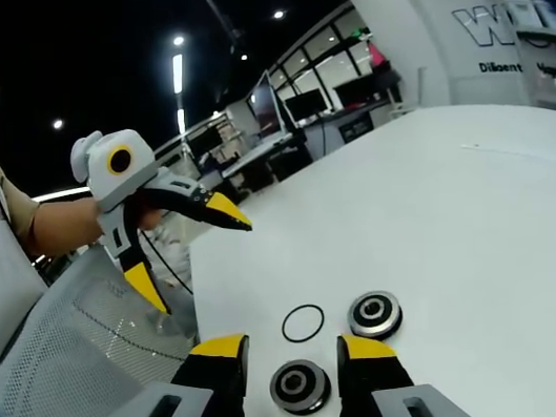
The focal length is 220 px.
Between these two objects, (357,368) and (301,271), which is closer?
(357,368)

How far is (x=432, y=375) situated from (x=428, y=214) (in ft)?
0.642

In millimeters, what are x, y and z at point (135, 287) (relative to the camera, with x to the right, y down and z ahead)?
(-112, 58, 138)

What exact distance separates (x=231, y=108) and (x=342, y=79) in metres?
2.327

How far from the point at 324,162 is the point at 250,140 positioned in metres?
3.599

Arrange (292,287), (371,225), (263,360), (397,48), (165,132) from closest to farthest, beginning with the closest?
1. (263,360)
2. (292,287)
3. (371,225)
4. (397,48)
5. (165,132)

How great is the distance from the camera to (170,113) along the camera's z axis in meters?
3.536

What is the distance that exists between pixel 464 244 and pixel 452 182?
143mm

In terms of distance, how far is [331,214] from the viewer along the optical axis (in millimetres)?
347

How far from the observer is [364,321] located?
0.139m

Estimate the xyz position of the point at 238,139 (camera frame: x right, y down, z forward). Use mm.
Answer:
(-718, -1239, 3784)

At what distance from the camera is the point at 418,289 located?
155 mm

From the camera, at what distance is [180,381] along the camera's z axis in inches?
2.38

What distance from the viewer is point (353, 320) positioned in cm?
14.6

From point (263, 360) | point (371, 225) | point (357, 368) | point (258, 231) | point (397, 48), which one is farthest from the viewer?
point (397, 48)

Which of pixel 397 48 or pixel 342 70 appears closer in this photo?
pixel 397 48

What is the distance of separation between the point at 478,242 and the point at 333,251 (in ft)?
0.570

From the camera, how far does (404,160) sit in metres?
0.404

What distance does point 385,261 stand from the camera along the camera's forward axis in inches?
8.10

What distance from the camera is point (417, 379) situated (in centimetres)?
9.0

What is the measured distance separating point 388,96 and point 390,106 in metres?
0.123

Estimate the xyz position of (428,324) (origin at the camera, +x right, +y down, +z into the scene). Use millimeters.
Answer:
(113, 86, 122)

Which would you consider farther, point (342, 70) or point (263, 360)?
point (342, 70)
